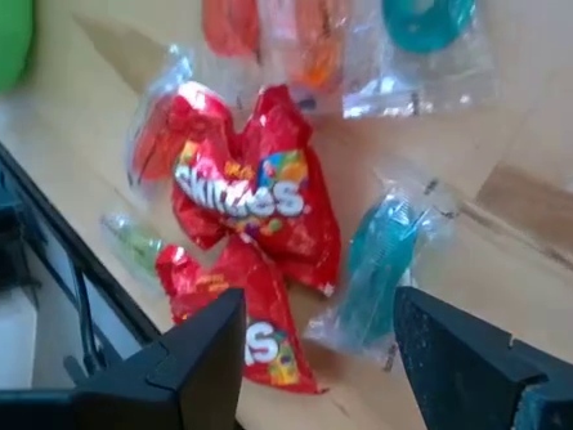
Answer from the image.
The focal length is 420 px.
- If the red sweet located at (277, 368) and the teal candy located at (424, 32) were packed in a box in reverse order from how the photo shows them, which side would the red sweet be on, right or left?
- right
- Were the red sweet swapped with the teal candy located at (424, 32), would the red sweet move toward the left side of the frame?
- no
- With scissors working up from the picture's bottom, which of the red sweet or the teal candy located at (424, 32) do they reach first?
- the red sweet
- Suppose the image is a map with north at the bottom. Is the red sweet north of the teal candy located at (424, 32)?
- yes
